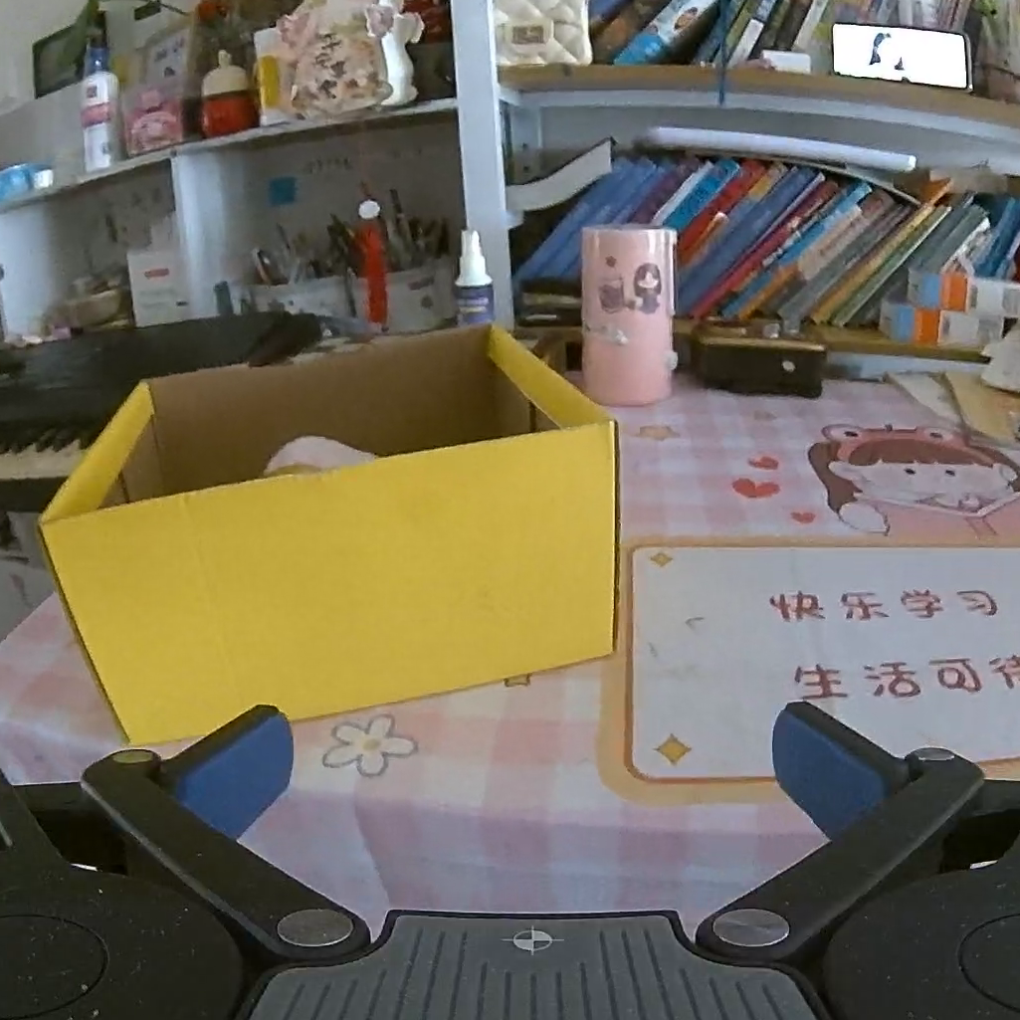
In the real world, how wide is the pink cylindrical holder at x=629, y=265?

about 8.0 cm

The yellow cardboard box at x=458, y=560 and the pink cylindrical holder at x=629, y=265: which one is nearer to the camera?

the yellow cardboard box

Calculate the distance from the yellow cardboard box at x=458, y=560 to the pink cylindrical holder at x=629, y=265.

about 40.7 cm

